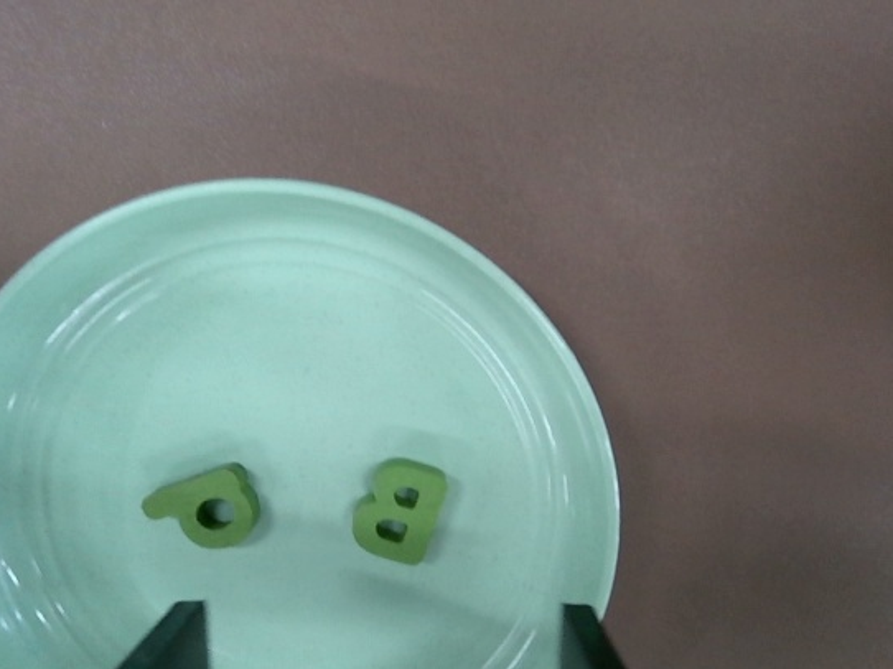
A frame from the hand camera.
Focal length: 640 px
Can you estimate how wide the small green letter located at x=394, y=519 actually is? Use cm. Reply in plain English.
I'd say 2.2 centimeters.

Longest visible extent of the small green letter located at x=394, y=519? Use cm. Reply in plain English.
I make the small green letter located at x=394, y=519 about 3.2 centimeters.

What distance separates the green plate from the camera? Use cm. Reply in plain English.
The green plate sits about 19.2 centimeters away.

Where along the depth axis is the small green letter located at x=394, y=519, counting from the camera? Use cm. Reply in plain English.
19.4 centimeters from the camera.

